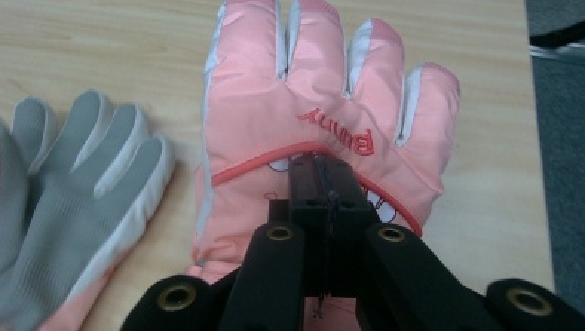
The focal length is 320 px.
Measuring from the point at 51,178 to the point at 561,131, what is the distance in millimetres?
1179

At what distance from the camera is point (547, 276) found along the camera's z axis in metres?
0.18

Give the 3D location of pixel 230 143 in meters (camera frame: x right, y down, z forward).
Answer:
(-0.024, -0.009, 0.127)

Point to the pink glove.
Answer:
(319, 125)

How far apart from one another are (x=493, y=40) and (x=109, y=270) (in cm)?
32.2

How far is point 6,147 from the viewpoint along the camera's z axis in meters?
0.17

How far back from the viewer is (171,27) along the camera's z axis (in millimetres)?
291

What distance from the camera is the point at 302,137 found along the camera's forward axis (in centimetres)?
12.9

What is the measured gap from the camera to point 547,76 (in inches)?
40.28

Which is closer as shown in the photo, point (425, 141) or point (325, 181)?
point (325, 181)

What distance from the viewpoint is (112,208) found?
18.0 cm

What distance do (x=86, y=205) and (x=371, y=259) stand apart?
0.17 metres

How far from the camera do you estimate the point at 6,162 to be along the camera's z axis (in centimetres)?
16.3

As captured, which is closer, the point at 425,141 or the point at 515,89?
the point at 425,141

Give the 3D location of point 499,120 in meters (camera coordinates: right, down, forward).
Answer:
(0.144, -0.031, 0.227)

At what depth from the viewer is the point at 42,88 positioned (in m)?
0.26

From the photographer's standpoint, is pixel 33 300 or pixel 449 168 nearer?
pixel 33 300

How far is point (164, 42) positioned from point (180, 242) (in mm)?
184
